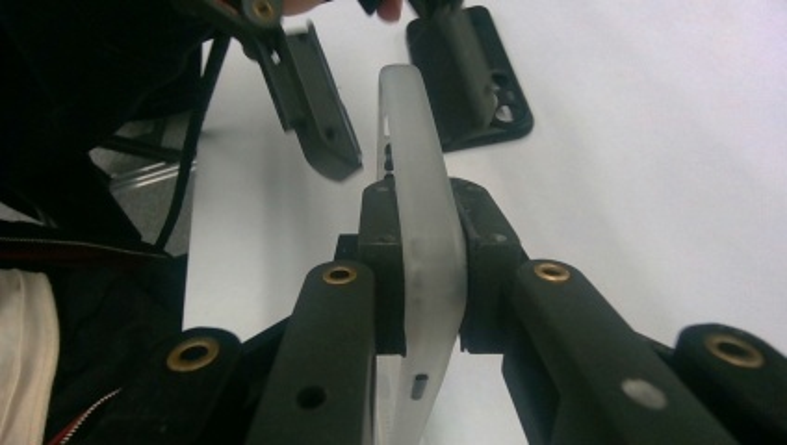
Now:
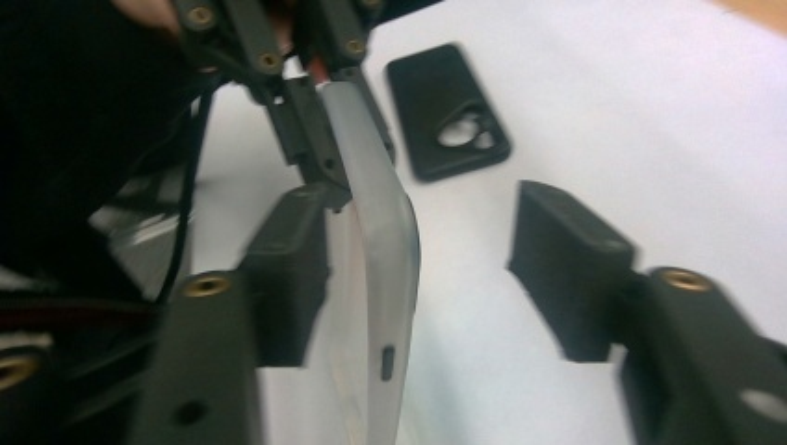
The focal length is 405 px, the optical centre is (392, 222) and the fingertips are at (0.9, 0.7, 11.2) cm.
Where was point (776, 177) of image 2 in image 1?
out of view
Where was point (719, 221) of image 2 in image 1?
[742, 221]
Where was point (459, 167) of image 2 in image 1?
[475, 140]
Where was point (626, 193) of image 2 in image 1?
[648, 184]
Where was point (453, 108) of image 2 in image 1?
[476, 76]
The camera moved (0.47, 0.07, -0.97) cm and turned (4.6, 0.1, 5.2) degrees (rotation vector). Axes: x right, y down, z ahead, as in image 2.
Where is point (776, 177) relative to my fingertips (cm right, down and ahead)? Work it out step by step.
Same point in image 1: out of view, so can't triangulate
Depth ≈ 24.6 cm
Right of the camera ≈ 23.5 cm
Down from the camera ≈ -2.8 cm
Offset = (right, down, depth) - fingertips = (23.5, -2.8, 24.6) - (0.9, 0.7, 11.2) = (22.6, -3.5, 13.4) cm
Would the fingertips close on that exact spot? no
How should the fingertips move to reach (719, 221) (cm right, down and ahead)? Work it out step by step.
Same point in image 1: (742, 221)
Lens distortion: small
Without the rotation = (742, 221) rotated by (-4.6, -0.1, -5.2) degrees = (741, 222)
Disparity in x = 741 - 719 = 22 px
Pixels from centre = 741 - 392 = 349 px
Depth = (focal length * move right - pixels from centre * move ahead) / disparity = (405 * 0.47 - 349 * (-0.97)) / 22 = (190.35 - (-338.53)) / 22 = 528.88 / 22 = 24.0 cm
Right of the camera ≈ 19.6 cm
Down from the camera ≈ 0.0 cm
Offset = (right, down, depth) - fingertips = (19.6, 0.0, 24.0) - (0.9, 0.7, 11.2) = (18.7, -0.7, 12.8) cm
Would the fingertips close on that exact spot? no
